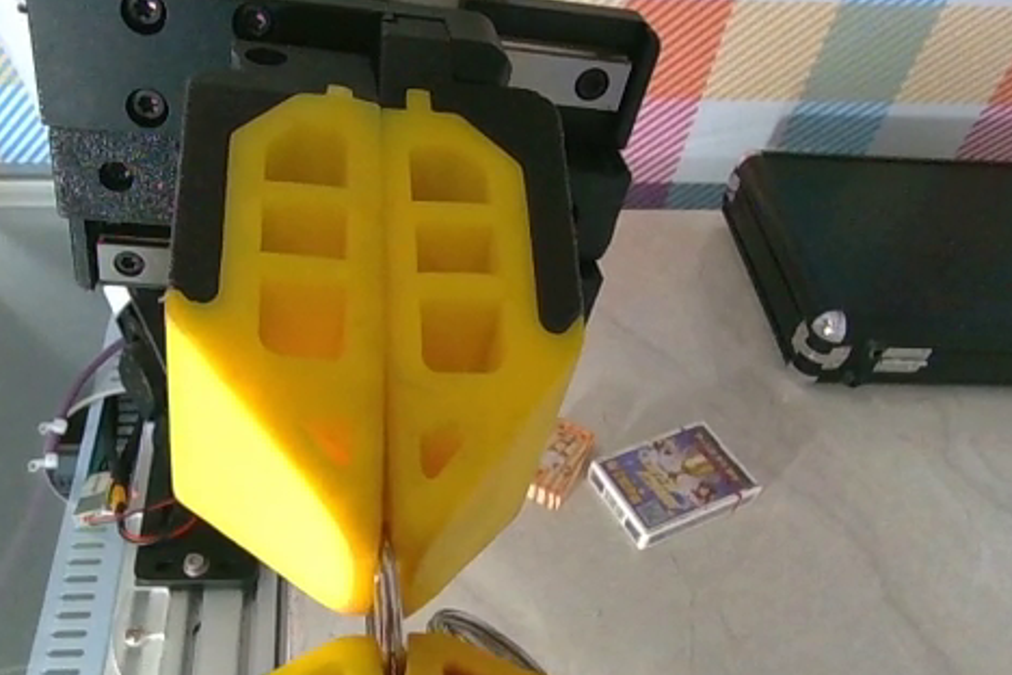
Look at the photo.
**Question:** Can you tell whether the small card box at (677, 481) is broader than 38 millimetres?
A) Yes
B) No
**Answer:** A) Yes

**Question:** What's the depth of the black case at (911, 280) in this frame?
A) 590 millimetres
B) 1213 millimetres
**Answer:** A) 590 millimetres

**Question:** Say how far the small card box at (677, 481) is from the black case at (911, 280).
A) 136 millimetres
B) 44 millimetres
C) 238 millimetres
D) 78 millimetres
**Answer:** C) 238 millimetres

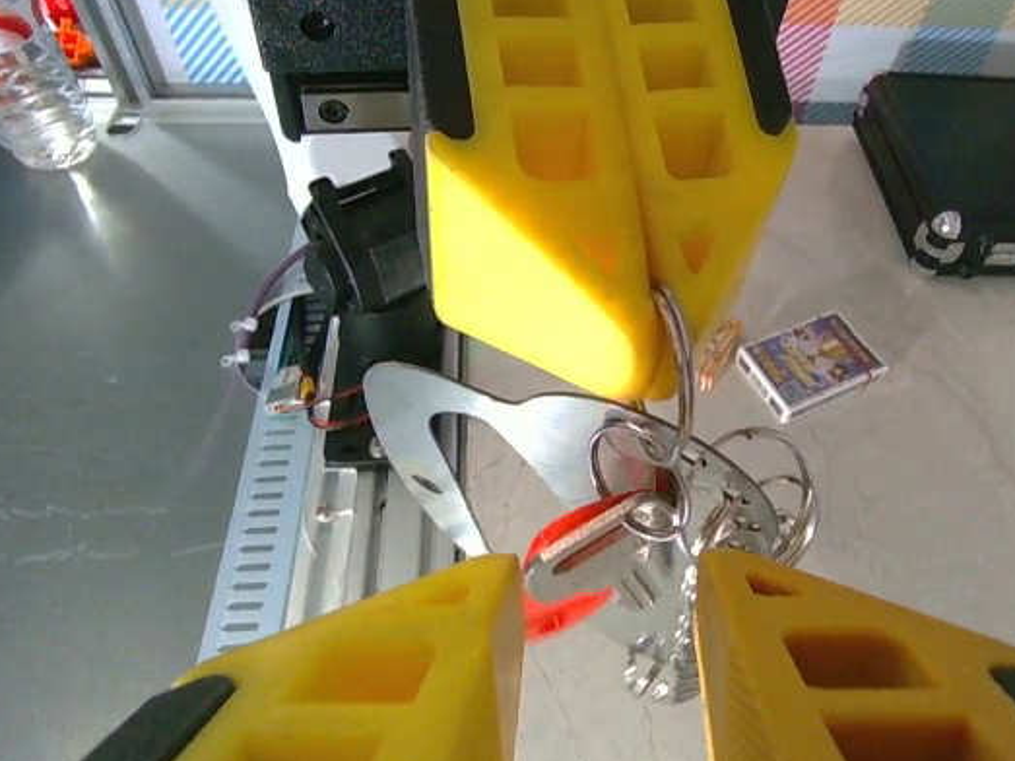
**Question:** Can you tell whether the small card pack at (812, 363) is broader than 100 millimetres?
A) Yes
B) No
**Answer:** B) No

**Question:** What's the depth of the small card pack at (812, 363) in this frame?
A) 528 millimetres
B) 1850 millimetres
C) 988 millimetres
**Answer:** A) 528 millimetres

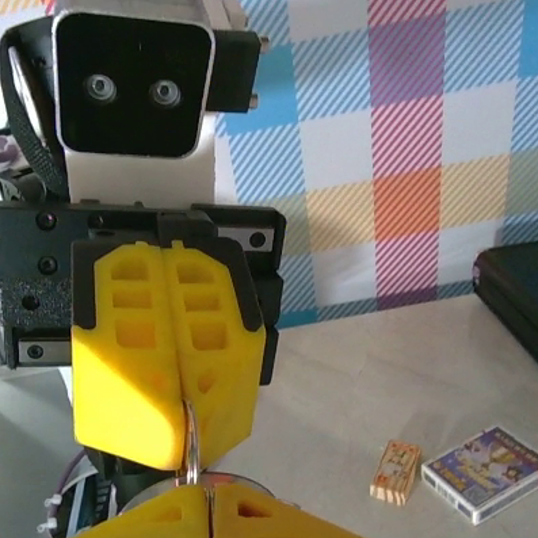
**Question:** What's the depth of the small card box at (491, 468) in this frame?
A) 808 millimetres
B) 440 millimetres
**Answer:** B) 440 millimetres

